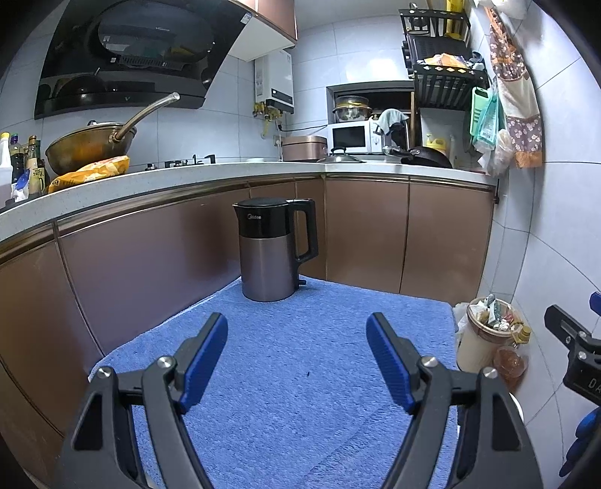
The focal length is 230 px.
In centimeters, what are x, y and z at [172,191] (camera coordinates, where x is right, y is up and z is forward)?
(-28.3, 13.9, 45.5)

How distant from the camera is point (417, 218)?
1001 mm

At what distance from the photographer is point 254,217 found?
0.501m

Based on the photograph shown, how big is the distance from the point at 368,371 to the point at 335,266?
0.992 meters

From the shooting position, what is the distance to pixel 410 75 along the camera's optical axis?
80.0 cm

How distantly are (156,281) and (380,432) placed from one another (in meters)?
0.511

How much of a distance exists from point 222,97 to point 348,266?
4.164 feet

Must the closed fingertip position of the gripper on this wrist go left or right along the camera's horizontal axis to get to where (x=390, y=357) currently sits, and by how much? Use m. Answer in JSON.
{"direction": "right", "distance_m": 0.038}

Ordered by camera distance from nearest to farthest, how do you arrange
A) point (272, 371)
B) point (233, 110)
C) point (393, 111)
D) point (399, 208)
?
point (272, 371) < point (399, 208) < point (393, 111) < point (233, 110)

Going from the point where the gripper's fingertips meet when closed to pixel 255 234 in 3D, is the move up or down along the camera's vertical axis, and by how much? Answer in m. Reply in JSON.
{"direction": "up", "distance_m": 0.076}

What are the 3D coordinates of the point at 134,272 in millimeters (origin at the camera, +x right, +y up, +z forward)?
(-342, -42, 396)

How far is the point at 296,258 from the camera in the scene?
22.78 inches

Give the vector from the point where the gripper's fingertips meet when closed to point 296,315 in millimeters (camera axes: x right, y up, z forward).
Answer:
(0, -103, 365)

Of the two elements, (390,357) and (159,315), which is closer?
(390,357)

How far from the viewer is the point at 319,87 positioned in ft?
4.820

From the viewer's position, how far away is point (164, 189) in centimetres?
43.6

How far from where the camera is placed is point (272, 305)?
53.9 cm

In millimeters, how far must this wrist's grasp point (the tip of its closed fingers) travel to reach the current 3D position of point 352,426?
228

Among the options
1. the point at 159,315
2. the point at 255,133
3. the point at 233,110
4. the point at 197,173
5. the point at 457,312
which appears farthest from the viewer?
the point at 255,133

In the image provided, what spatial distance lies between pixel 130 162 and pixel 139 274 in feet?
2.254

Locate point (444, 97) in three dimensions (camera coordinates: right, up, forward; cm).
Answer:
(89.5, 94.1, 94.5)

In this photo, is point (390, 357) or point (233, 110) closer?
point (390, 357)

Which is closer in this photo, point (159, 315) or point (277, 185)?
point (159, 315)

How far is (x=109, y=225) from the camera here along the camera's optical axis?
13.10 inches

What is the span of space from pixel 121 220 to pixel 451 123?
1776mm

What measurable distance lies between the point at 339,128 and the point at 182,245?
1.486 metres

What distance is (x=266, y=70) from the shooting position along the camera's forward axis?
121.2cm
